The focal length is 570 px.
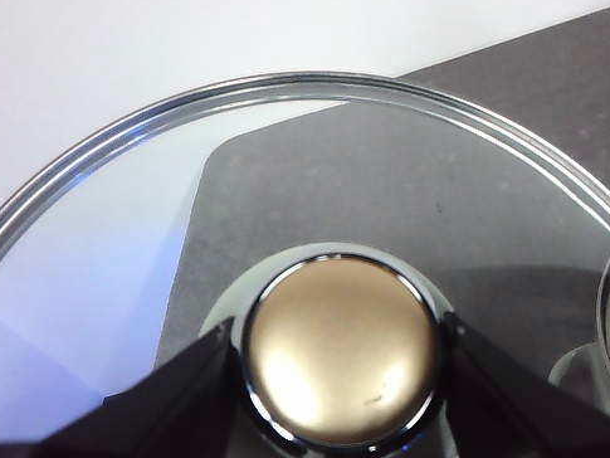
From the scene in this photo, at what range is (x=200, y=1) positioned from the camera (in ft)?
2.404

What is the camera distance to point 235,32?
764mm

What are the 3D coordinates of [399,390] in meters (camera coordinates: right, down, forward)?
(0.017, 0.029, 0.104)

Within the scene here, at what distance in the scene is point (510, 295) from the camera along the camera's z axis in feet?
1.745

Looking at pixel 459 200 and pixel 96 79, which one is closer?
pixel 459 200

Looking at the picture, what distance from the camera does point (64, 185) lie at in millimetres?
162

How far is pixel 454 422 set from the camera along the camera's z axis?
0.366 ft

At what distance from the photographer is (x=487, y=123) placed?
0.162m

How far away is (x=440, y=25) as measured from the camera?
0.755 meters

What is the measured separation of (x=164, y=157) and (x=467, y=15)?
1.636 ft

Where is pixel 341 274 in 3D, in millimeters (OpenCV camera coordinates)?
(7, 9, 114)

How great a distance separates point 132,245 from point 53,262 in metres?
0.113

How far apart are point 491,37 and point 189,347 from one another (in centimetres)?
76.3

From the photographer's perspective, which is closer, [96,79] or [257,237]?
[257,237]

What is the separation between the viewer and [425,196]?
0.665 m

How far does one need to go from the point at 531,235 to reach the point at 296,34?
1.363 ft

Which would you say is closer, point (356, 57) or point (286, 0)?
point (286, 0)

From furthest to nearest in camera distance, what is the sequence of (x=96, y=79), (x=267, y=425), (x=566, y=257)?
1. (x=96, y=79)
2. (x=566, y=257)
3. (x=267, y=425)

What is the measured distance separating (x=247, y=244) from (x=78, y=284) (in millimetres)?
311

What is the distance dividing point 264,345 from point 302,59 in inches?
28.91

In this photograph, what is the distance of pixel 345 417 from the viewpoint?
0.103 meters

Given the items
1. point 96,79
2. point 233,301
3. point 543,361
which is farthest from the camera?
point 96,79

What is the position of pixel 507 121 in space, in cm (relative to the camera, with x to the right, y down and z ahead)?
(5.9, -3.1, 16.2)
